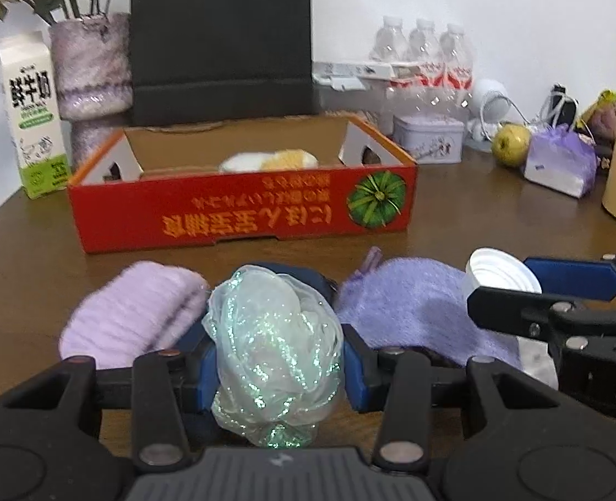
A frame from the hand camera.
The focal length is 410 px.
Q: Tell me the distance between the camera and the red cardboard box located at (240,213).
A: I'd estimate 364 millimetres.
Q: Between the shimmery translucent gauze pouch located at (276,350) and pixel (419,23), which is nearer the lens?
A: The shimmery translucent gauze pouch located at (276,350) is closer to the camera.
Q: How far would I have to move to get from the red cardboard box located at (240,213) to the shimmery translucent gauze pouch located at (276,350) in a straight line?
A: About 254 millimetres.
